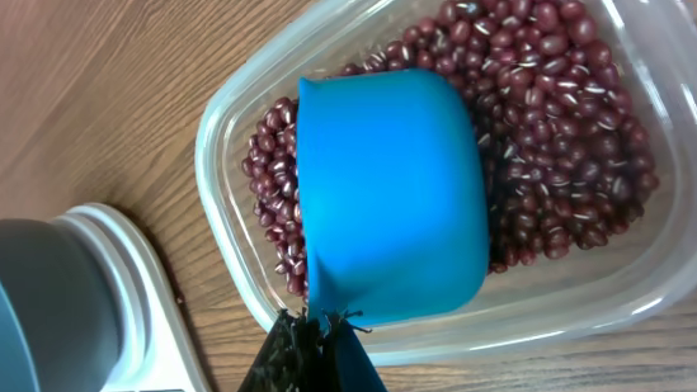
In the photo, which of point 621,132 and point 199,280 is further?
point 199,280

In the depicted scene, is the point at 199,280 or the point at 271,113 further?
the point at 199,280

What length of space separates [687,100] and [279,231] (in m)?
0.13

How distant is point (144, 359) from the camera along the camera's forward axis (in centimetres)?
31.1

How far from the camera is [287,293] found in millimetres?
172

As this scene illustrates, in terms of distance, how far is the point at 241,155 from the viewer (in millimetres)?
171

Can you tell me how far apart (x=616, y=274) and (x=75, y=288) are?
0.29m

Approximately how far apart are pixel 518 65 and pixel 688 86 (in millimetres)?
50

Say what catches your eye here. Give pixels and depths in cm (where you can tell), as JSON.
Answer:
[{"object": "blue scoop", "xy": [391, 197], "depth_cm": 11.0}, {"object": "clear tub", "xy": [226, 127]}]

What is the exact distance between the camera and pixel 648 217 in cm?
11.8

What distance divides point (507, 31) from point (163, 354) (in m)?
0.30

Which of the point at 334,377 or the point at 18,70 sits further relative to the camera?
the point at 18,70

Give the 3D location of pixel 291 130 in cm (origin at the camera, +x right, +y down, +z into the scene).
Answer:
(-2.2, -2.6, 15.8)

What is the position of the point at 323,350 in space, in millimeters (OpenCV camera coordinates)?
(-5, 28, 75)

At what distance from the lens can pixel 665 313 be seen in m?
0.16

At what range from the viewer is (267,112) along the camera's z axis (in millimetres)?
160

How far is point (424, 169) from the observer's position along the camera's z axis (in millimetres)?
112

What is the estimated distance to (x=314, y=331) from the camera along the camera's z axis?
83 millimetres
